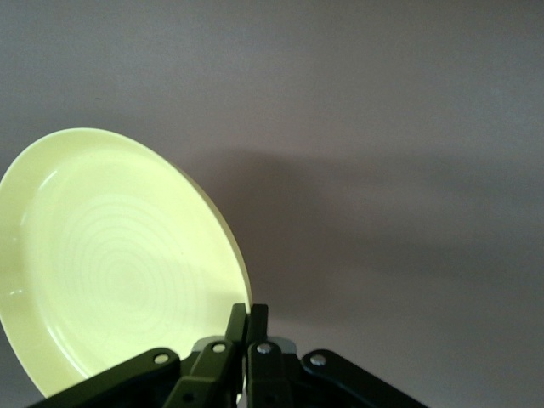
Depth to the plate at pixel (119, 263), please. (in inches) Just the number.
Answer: 8.1
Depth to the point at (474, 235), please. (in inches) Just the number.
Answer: 13.4
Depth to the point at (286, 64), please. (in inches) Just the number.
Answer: 12.3
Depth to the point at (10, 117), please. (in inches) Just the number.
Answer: 14.1
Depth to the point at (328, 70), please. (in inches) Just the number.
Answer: 12.2
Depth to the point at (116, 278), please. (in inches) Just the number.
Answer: 8.2
